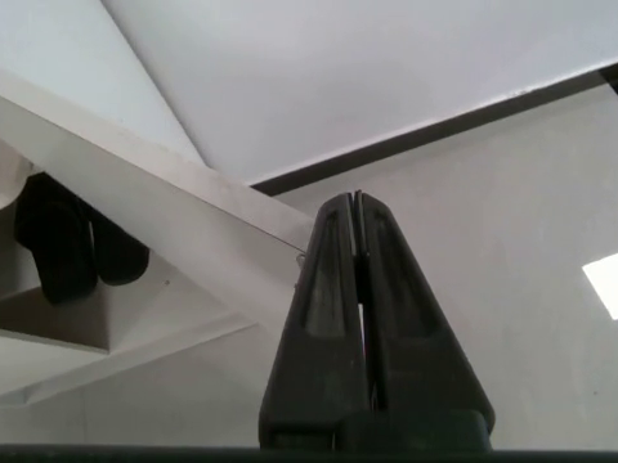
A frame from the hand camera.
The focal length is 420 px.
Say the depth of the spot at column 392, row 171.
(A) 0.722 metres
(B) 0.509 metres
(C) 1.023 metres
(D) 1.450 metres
C
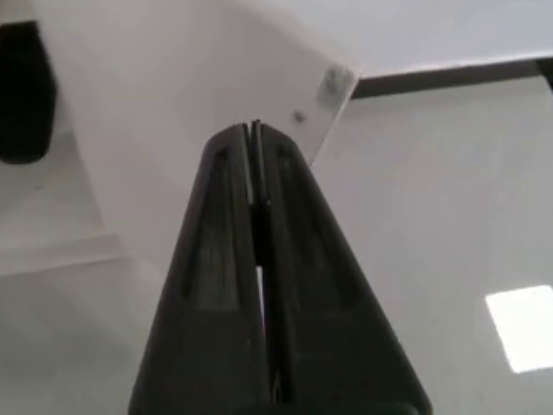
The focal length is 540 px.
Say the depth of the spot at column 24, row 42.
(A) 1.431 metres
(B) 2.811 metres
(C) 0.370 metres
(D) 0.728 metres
D
